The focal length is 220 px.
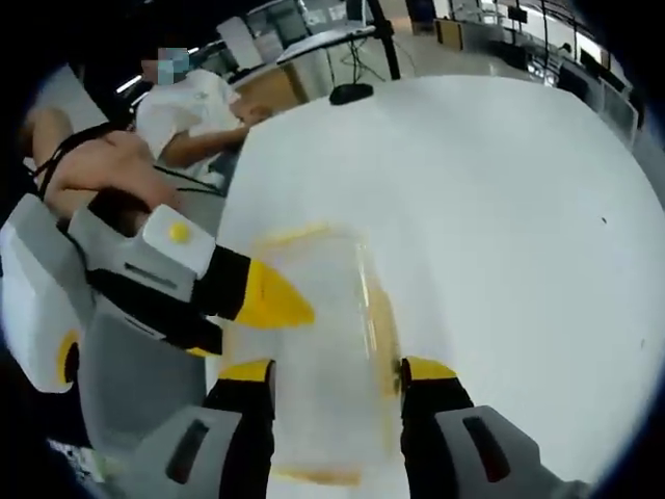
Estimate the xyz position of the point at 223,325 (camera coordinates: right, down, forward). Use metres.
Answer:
(-0.139, 0.086, 0.238)

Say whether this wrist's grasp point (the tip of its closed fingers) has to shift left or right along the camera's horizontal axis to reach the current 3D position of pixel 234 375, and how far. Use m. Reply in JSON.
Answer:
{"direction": "left", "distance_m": 0.057}

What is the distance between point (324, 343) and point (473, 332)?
13.8cm

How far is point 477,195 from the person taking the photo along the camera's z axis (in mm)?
214

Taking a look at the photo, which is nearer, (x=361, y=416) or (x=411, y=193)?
(x=361, y=416)

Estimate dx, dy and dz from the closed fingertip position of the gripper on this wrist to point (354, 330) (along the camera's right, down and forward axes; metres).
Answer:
(0.006, 0.012, 0.067)

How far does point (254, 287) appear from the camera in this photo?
3.45 inches

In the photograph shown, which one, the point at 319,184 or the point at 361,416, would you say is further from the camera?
the point at 319,184

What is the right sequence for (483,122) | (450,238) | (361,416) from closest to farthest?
(361,416), (450,238), (483,122)

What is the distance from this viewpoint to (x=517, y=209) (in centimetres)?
19.0

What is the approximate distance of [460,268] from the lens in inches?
7.38

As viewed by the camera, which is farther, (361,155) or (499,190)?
(361,155)

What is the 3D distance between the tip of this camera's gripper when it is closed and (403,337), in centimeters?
7.2

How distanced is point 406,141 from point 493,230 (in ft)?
0.596

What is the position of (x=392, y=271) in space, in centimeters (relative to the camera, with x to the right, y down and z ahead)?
(5.4, 1.5, 20.8)

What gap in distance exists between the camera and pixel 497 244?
184mm

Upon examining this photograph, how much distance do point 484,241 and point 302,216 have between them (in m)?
0.215

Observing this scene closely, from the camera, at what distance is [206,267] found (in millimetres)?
74

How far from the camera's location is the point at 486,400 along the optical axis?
12.6 cm

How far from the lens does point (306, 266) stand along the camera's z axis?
0.240 meters

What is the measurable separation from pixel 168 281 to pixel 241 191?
321 mm

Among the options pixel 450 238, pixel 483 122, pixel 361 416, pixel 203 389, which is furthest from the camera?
pixel 483 122

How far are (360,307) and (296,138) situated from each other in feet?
1.105

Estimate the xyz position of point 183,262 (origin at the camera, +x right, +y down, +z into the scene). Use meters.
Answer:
(-0.057, 0.002, 0.068)

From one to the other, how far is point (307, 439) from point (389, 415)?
0.273 ft

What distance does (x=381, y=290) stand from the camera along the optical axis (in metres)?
0.203

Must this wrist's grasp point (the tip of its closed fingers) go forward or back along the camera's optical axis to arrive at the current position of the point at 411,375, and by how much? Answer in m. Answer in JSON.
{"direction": "back", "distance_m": 0.047}
